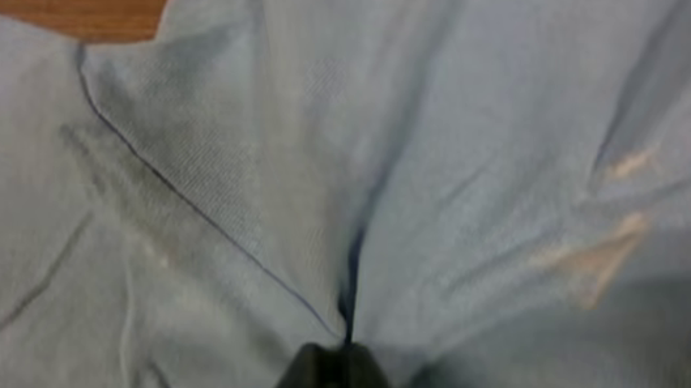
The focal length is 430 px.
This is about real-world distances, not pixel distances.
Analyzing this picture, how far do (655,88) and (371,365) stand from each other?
0.302 ft

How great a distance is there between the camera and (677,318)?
0.303 feet

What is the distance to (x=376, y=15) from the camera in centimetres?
10.8

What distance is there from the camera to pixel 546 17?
0.345 ft

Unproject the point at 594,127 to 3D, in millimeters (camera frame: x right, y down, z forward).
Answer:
(59, -16, 101)

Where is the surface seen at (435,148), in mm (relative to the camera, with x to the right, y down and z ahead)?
(22, -11, 103)

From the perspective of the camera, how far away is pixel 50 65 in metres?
0.117

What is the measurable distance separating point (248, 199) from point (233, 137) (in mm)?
17

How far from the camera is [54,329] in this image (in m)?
0.108

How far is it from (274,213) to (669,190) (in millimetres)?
93

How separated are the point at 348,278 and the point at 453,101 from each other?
5.0 centimetres

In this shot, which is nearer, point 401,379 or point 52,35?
point 401,379

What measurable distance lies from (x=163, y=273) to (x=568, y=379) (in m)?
0.099

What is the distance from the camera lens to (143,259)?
0.107 m

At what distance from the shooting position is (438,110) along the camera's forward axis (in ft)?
0.343

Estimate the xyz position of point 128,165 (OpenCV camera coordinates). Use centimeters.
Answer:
(-5.7, -0.8, 11.1)

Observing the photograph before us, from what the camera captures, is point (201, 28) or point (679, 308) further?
point (201, 28)

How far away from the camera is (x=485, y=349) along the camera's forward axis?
0.313 ft

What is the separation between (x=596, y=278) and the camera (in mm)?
95

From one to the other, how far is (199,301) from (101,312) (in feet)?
0.090
